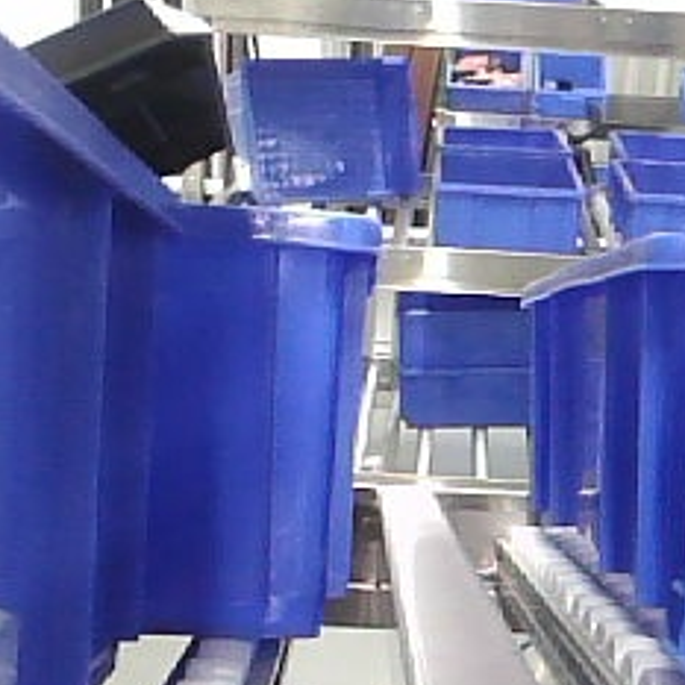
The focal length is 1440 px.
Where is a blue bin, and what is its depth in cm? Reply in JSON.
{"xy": [260, 368], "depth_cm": 54.2}
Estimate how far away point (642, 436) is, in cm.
63.6
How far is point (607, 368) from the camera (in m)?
0.667
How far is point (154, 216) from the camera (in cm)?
47.7
